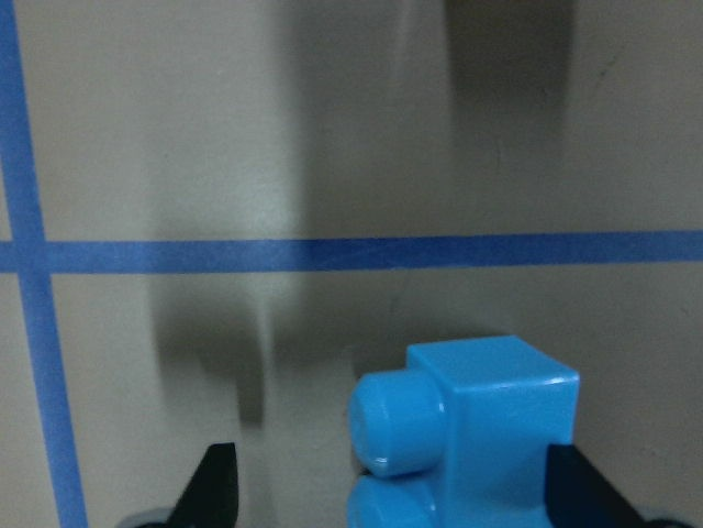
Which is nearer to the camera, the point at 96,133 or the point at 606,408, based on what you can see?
the point at 96,133

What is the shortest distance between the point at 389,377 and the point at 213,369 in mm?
62

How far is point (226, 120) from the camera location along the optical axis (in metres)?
0.150

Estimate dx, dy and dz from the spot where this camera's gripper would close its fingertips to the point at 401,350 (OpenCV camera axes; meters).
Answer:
(0.003, -0.030, 0.006)

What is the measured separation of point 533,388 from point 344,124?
9.1 cm

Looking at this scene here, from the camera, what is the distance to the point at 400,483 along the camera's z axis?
5.70 inches

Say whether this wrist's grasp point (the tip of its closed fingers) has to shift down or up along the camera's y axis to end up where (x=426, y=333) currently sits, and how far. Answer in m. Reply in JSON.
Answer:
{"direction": "up", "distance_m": 0.035}

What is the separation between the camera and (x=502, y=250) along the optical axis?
161 mm

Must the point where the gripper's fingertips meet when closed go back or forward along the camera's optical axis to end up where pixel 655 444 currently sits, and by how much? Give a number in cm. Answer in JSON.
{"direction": "forward", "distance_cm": 1.9}

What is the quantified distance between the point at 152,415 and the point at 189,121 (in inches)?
3.81

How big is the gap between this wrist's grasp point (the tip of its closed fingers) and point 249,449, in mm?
50

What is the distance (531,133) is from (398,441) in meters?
0.097

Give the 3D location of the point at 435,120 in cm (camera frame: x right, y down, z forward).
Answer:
(2.4, -4.3, 15.2)

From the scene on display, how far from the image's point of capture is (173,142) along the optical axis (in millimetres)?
151

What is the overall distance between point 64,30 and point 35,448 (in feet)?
0.439

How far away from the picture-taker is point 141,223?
0.156 meters

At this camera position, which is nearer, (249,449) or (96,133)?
(96,133)

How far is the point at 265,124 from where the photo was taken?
15.1 centimetres

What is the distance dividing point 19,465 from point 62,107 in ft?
0.396

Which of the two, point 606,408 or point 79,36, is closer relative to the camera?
point 79,36

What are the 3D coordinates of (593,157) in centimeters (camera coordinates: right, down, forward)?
(7.3, -3.2, 15.6)

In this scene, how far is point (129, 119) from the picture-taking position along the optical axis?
0.149m

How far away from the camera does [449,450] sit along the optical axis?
132 millimetres

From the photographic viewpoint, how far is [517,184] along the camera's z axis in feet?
0.514

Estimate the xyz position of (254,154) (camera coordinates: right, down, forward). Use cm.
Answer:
(-3.1, -3.3, 15.3)
